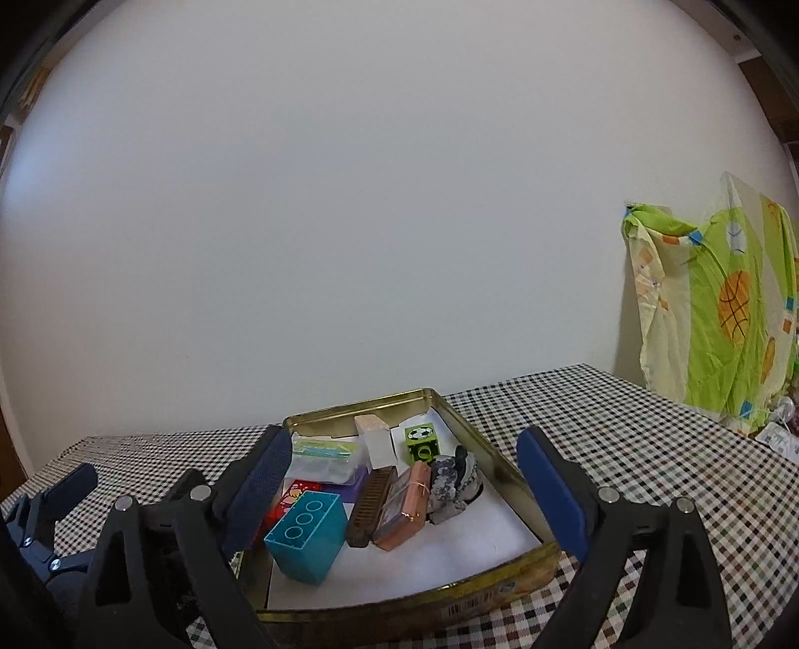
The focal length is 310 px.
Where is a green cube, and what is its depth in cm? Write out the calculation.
Location: (420, 438)
Edges: (407, 447), (437, 440)
Apparent size = √((437 - 407)² + (447 - 440)²) = 31 px
Real size ≈ 3.2 cm
Distance from the camera = focal length × real size / apparent size = 310 × 3.2 / 31 = 32.0 cm
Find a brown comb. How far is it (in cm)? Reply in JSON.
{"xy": [364, 516], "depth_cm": 22.8}
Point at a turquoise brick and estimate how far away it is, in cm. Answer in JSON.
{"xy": [306, 539], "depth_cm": 16.9}
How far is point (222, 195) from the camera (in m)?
0.438
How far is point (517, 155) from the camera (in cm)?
45.7
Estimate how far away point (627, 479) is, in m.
0.212
